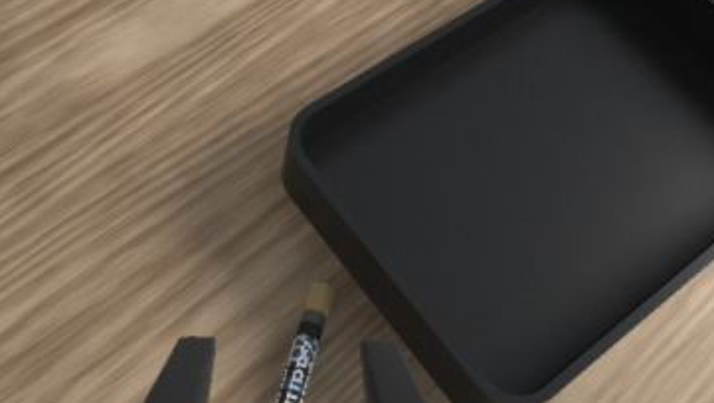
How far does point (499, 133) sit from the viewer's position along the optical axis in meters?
0.363

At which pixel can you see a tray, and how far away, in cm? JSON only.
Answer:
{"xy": [554, 166], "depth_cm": 36.1}

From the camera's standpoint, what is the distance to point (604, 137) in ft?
1.217

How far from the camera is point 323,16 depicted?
1.240 ft

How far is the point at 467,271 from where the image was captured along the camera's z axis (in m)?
0.335

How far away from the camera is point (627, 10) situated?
40.3 cm

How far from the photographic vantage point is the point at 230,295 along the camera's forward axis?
319 millimetres

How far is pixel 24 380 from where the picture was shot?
294 mm
